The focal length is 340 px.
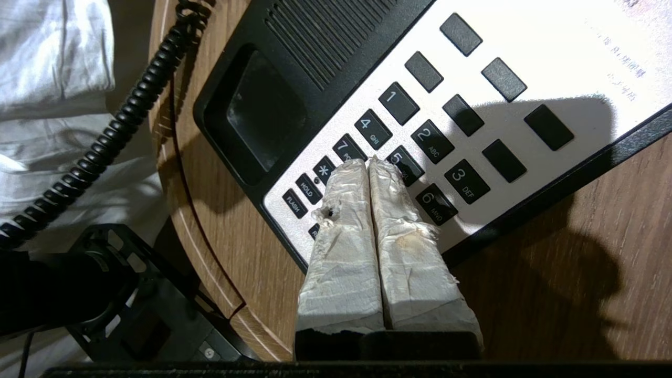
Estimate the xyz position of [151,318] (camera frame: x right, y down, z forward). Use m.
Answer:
(-0.225, 0.154, 0.410)

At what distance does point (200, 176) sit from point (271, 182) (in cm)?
8.9

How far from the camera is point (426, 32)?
11.9 cm

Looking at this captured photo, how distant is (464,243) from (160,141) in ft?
0.725

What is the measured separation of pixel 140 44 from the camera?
1.193ft

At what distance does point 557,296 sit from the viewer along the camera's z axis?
15.6 cm

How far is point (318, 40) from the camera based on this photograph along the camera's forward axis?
5.54 inches

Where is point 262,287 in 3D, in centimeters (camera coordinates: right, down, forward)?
(-4.8, 6.2, 21.9)

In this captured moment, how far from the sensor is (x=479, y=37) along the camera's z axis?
111mm

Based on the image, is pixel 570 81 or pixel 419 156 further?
pixel 419 156

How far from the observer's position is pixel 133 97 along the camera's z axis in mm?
225

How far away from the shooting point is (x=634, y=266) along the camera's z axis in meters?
0.143

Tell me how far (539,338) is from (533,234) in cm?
5.2

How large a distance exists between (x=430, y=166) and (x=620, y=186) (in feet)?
0.266

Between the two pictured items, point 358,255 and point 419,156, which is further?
point 419,156

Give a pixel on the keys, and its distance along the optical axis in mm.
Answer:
(420, 137), 129 mm

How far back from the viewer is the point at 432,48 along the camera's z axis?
0.120m

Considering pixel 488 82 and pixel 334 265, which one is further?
pixel 488 82
